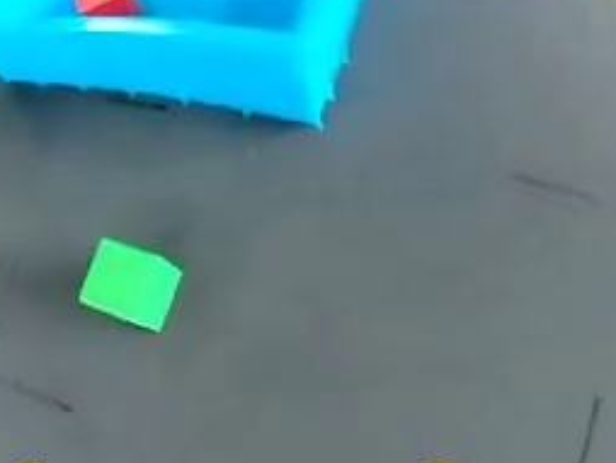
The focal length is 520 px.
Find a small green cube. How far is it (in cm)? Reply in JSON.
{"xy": [132, 284], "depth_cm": 21.4}
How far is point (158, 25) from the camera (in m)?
0.185
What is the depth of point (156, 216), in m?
0.248
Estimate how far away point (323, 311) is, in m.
0.221
